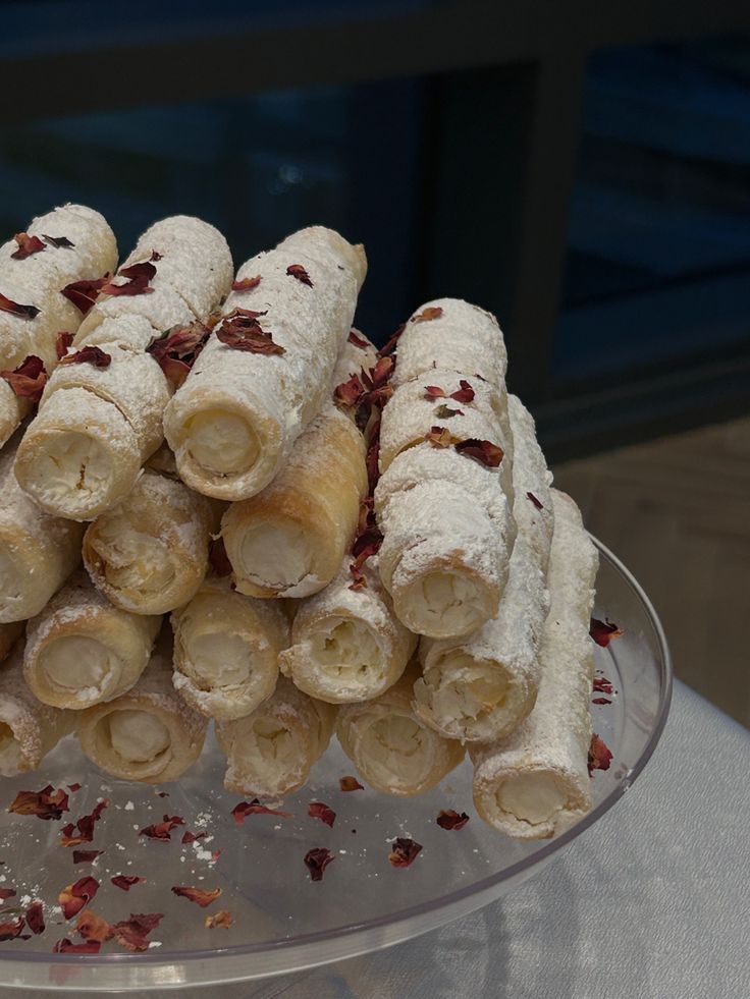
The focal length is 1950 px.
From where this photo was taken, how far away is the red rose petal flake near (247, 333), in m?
Around 0.505m.
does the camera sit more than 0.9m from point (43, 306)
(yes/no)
No.
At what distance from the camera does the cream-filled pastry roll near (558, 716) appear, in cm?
Around 51.6cm.
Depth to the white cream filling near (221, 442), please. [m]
Around 0.482m.
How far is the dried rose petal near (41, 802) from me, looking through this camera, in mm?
Around 531mm.
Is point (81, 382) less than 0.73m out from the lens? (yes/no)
Yes.
